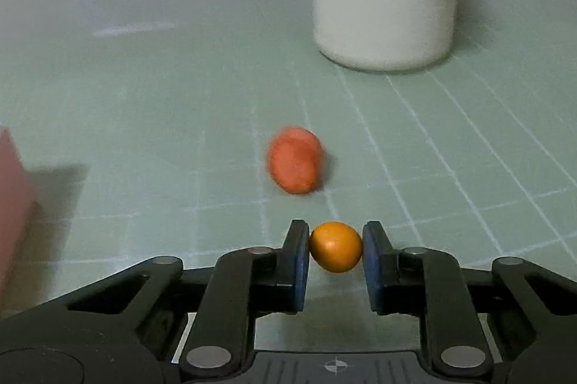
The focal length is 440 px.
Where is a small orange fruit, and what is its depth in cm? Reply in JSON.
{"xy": [335, 243], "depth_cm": 13.4}
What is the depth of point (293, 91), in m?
0.336
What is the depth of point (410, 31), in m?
0.337
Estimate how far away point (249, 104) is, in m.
0.320
